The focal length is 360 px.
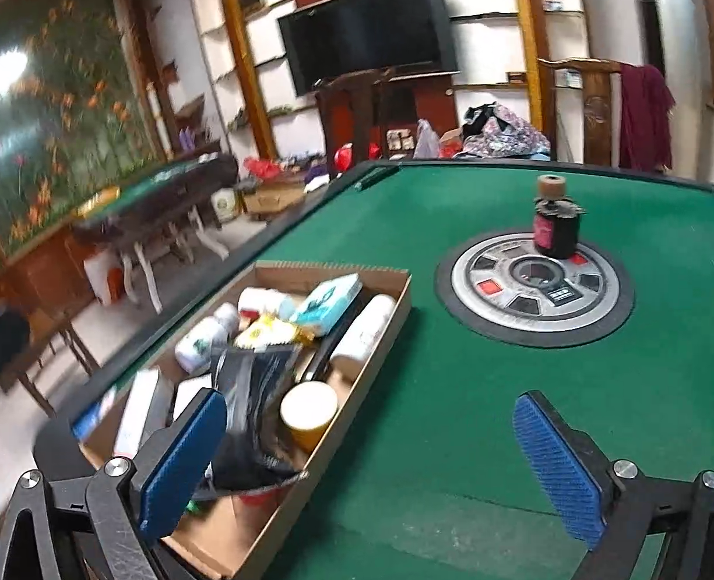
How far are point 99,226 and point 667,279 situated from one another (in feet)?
6.185

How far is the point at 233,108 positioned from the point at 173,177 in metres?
1.588

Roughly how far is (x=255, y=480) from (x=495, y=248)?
361 mm

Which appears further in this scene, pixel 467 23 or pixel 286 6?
pixel 286 6

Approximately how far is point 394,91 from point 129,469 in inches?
98.63

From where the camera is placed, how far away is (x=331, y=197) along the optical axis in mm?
670

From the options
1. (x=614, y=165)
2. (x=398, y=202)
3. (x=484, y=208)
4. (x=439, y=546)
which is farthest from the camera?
(x=614, y=165)

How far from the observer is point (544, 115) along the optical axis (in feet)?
5.737

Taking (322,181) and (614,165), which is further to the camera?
(322,181)

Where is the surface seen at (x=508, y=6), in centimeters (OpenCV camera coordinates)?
(88.5, -169.8, 148.7)

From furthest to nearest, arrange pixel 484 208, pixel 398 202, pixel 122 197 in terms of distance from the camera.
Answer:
pixel 122 197 > pixel 398 202 > pixel 484 208

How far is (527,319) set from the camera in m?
0.300

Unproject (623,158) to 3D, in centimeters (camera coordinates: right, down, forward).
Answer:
(95.5, -47.5, 95.9)

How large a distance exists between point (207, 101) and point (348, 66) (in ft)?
5.210

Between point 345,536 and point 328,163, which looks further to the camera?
point 328,163

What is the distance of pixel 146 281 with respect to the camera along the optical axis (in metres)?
2.363

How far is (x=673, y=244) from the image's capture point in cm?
33.5

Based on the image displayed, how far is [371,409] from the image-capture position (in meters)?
0.262

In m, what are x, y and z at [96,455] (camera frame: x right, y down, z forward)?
(-0.232, 0.145, 0.229)

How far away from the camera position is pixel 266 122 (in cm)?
272.9

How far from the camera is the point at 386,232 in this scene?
505mm

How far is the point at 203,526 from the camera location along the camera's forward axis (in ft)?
0.622

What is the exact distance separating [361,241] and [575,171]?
46.3 centimetres
